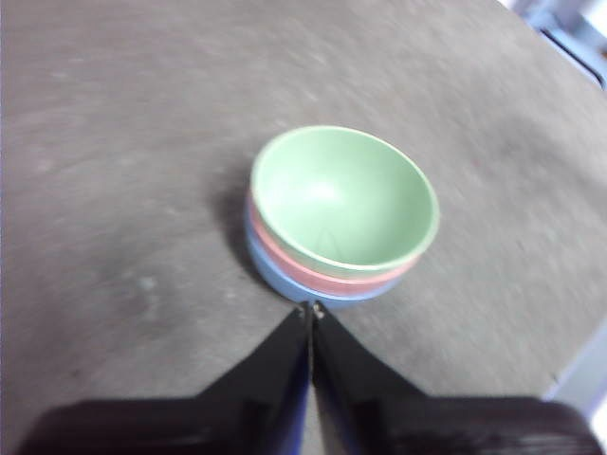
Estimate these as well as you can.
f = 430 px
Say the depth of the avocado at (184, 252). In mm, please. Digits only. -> Not in the image.
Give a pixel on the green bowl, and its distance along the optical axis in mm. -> (343, 197), 443 millimetres
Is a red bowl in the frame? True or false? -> True.
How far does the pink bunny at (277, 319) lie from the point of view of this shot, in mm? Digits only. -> No pink bunny visible.
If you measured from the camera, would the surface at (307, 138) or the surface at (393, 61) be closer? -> surface at (307, 138)
